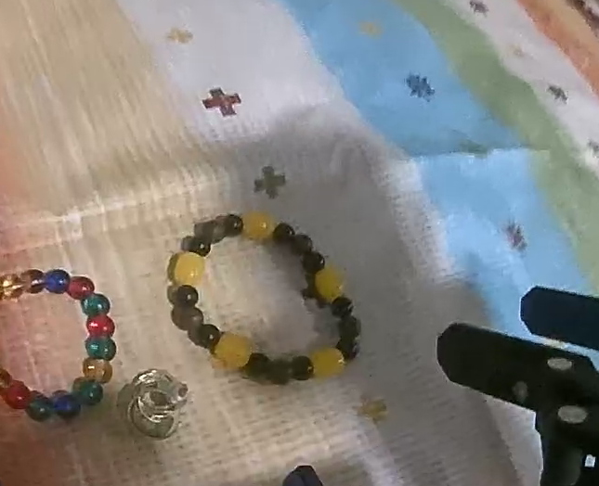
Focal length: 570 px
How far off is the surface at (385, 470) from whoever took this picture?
21.8 centimeters
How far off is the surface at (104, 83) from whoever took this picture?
27.3 centimeters
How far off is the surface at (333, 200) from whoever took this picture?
27.9 centimeters
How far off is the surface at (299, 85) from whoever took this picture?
32.0 centimeters
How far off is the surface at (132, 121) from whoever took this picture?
26.5 centimeters
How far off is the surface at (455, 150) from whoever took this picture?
33.8 centimeters
